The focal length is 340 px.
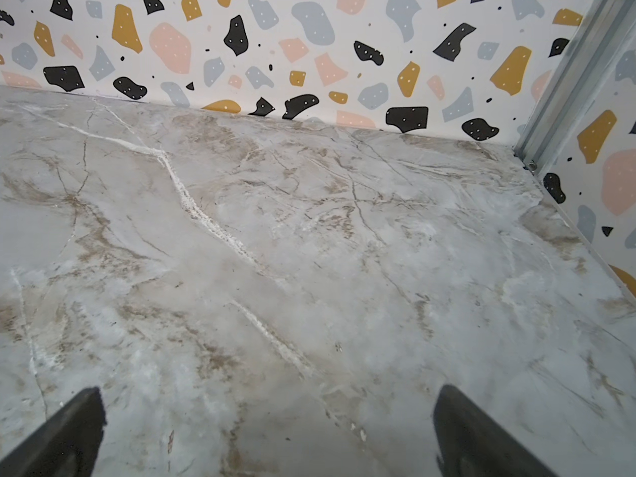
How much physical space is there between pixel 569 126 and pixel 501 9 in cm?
15.6

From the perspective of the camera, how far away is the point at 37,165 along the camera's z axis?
0.298 m

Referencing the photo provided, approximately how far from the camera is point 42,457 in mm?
67

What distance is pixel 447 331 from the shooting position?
25.1 centimetres

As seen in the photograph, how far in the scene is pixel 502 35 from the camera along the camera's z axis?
421 mm

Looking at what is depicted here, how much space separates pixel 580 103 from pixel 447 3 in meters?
0.192

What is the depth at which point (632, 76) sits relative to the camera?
15.35 inches

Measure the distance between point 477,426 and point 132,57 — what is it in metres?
0.525

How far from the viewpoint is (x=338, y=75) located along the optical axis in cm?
44.7

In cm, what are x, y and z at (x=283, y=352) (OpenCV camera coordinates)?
(-2.3, 6.5, 21.6)

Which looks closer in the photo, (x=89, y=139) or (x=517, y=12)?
(x=89, y=139)

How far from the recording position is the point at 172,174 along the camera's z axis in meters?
0.321

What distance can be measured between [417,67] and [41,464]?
1.598 ft

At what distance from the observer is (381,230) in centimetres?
31.4

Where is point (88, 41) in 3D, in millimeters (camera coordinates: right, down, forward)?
(-316, -253, 409)

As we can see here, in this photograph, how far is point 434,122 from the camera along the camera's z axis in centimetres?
49.0

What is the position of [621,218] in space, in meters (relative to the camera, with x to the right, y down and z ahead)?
(0.306, -0.022, 0.397)

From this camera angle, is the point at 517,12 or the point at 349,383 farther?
the point at 517,12

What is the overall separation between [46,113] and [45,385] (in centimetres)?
34.4

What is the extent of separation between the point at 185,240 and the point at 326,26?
311 mm

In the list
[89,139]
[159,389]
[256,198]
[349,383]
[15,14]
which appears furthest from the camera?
[15,14]

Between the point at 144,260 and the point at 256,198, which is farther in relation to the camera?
the point at 256,198

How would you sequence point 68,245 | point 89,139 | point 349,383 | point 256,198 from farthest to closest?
point 89,139 → point 256,198 → point 68,245 → point 349,383
